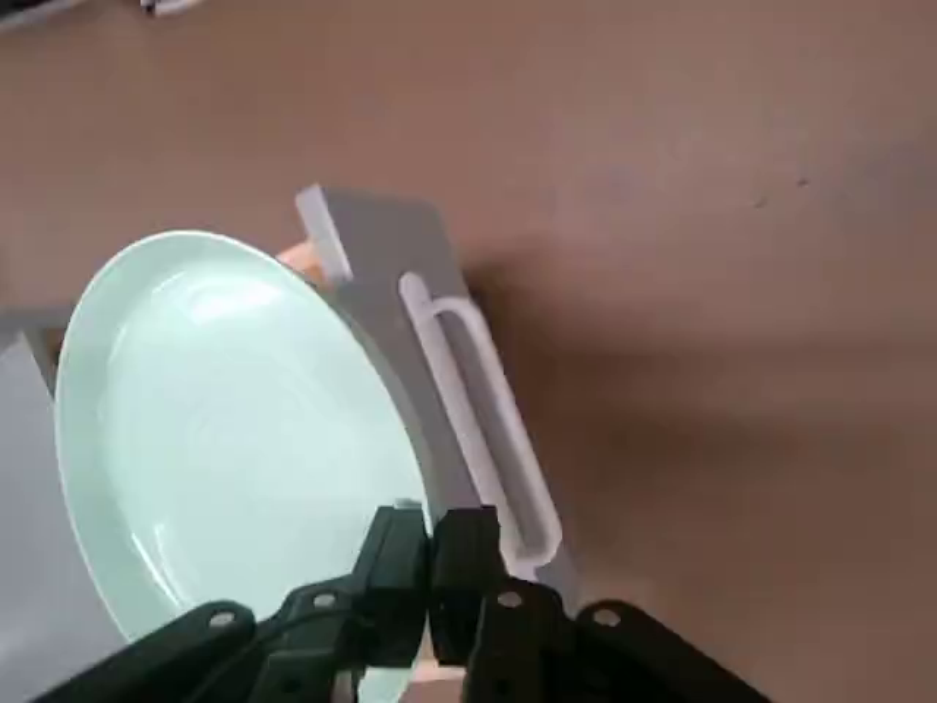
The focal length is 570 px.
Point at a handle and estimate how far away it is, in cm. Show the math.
Location: (420, 306)
Opposite edges: (440, 299), (543, 564)
Span in pixels = √((543 − 440)² + (564 − 299)²) = 284 px
Real span ≈ 16.5 cm
Distance = focal length × real span / span in pixels = 570 × 16.5 / 284 = 33.1 cm
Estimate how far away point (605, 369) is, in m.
0.554
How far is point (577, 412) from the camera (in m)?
0.572
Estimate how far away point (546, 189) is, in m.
0.542
